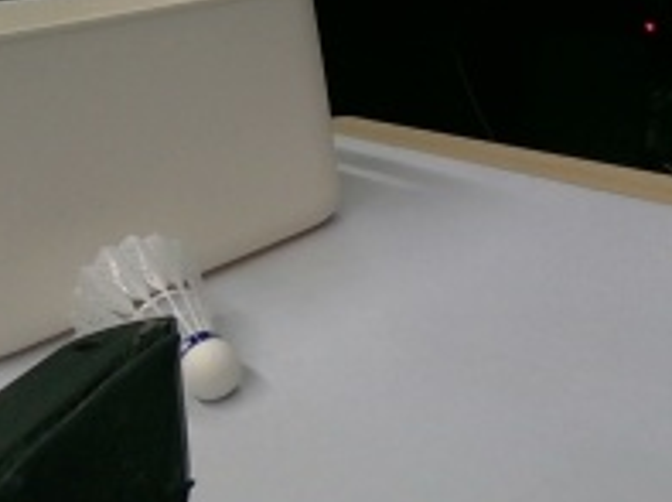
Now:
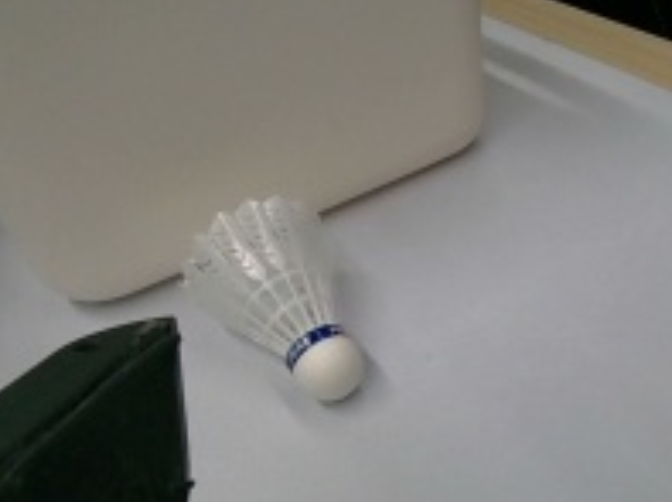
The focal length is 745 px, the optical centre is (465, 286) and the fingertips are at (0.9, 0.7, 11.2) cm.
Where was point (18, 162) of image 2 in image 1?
out of view
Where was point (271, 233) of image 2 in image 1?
[151, 261]
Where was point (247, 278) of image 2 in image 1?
[130, 297]
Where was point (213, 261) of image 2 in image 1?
[97, 287]
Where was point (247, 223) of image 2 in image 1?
[129, 254]
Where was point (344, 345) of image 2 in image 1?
[220, 347]
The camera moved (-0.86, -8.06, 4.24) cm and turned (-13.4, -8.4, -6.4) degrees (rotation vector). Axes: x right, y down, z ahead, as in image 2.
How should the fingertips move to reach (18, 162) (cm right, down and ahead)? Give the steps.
In image 1: out of view, so can't triangulate
Estimated depth ~ 28.3 cm
Right of the camera ~ -17.2 cm
Down from the camera ~ -4.8 cm
Offset = (right, down, depth) - fingertips = (-17.2, -4.8, 28.3) - (0.9, 0.7, 11.2) = (-18.1, -5.5, 17.1) cm
Would closing now pinch that exact spot? no
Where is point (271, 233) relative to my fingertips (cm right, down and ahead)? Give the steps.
In image 1: (151, 261)
Lens distortion: small
Corrected for the turn = (151, 261) rotated by (13.4, 8.4, 6.4) degrees = (278, 58)
Shift in y = 58 - 233 = -175 px
Pixels from centre = 58 - 286 = -228 px
Depth = (focal length * move down - pixels from centre * move ahead) / shift = (745 * (-8.06) - (-228) * 4.24) / (-175) = (-6004.7 - (-966.72)) / (-175) = -5037.98 / (-175) = 28.8 cm
Right of the camera = (x - centre x) * depth / focal length = (271 - 465) * 28.8 / 745 = -7.5 cm
Down from the camera = (y - centre y) * depth / focal length = (233 - 286) * 28.8 / 745 = -2.0 cm
Offset = (right, down, depth) - fingertips = (-7.5, -2.0, 28.8) - (0.9, 0.7, 11.2) = (-8.4, -2.7, 17.6) cm
Would closing now pinch that exact spot? no
